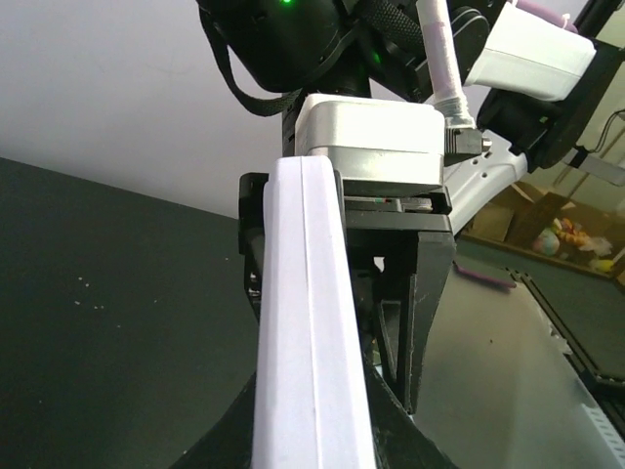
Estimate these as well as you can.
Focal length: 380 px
- Which one is closer to the lens, pixel <184, 117> or pixel <61, 430>, in this image?
- That's pixel <61, 430>.
- which one closer to camera, pixel <341, 315> or pixel <511, 376>?
- Pixel <341, 315> is closer.
- Camera distance of pixel <5, 85>?
- It's 60.4 centimeters away.
- how far is pixel <511, 376> from pixel <5, 85> in real life
- Around 92.5 centimeters, point to point.
- How far is pixel <397, 317> from me, looking through this camera?
- Somewhere near 17.3 centimeters.
- How far away does pixel <475, 188> sit from the point where this was shot?
- I'd estimate 40.9 centimeters.
